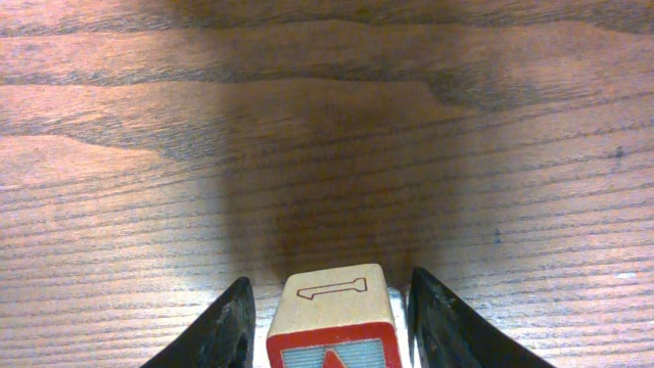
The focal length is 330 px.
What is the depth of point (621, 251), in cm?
9.5
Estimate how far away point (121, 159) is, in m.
0.101
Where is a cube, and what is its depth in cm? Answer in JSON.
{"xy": [332, 327], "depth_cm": 7.2}
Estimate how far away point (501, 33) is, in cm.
8.7
